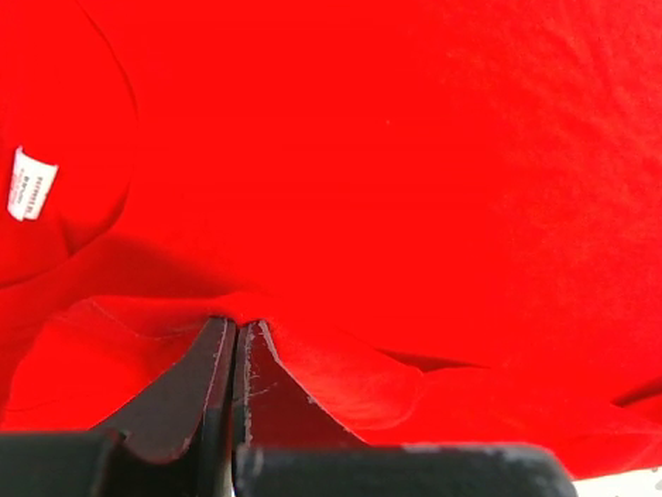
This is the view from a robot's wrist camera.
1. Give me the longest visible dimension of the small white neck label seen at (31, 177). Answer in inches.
Around 1.0 inches long.
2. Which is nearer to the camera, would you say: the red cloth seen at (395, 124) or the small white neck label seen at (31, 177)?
The nearer one is the small white neck label.
